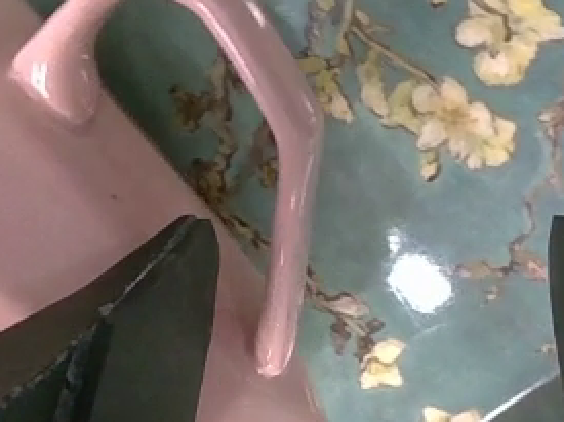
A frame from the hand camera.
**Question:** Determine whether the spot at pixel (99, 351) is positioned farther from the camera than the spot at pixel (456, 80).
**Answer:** no

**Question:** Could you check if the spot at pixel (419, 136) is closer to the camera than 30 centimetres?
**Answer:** yes

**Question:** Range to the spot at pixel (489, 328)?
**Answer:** 20.2 centimetres

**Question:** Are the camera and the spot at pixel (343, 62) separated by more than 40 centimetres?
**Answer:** no

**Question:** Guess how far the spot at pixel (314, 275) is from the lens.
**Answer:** 20.7 centimetres

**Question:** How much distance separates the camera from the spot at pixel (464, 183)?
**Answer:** 18.6 centimetres

